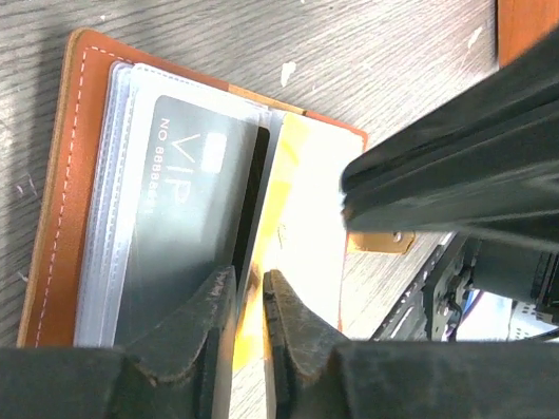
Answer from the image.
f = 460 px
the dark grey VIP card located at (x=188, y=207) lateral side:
left
